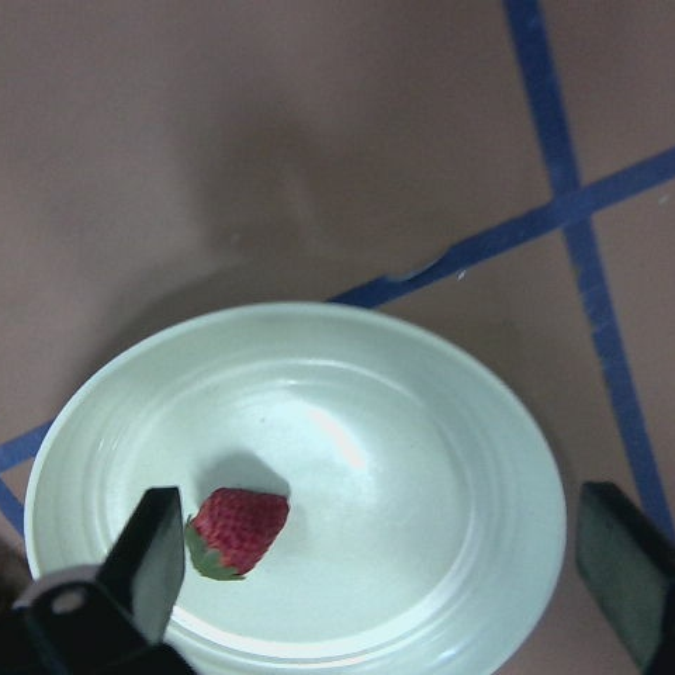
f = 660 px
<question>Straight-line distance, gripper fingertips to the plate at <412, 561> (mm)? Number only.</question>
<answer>119</answer>
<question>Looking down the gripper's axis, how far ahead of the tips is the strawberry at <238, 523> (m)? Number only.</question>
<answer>0.065</answer>
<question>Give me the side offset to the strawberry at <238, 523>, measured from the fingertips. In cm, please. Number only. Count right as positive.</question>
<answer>-4.6</answer>
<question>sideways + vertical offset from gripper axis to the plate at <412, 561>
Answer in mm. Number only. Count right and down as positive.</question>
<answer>19, 73</answer>
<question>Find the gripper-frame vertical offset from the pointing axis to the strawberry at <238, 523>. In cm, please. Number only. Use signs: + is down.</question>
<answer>4.3</answer>
